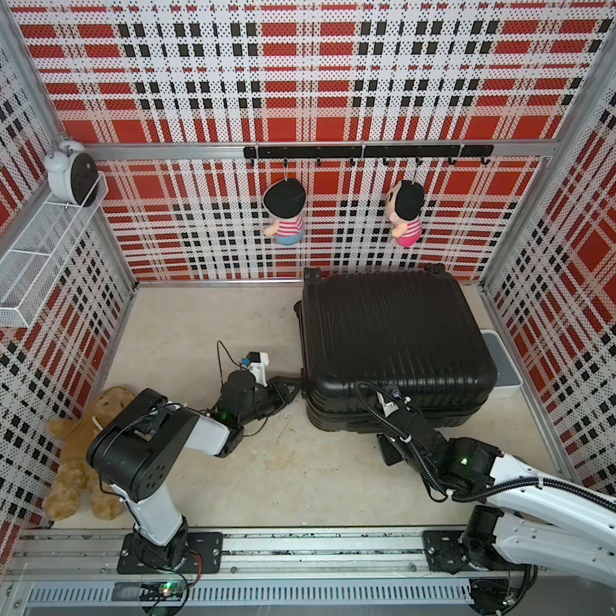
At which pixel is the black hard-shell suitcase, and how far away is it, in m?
(390, 328), 0.863 m
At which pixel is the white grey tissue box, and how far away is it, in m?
(509, 380), 0.949 m
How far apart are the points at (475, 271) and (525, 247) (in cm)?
18.2
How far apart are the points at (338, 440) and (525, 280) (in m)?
0.718
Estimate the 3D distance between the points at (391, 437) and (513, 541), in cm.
26.1
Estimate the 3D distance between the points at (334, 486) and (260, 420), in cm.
22.9
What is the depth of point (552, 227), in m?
0.976
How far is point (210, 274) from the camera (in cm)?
127.6
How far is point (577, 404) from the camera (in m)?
0.895
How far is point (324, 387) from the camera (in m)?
0.774
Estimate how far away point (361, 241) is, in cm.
118.7
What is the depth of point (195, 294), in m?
1.229
